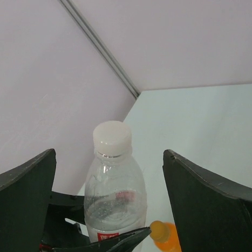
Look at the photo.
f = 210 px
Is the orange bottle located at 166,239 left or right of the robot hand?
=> right
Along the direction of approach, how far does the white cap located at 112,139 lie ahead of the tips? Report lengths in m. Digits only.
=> 0.029
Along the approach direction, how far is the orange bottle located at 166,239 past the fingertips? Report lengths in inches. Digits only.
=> 0.7
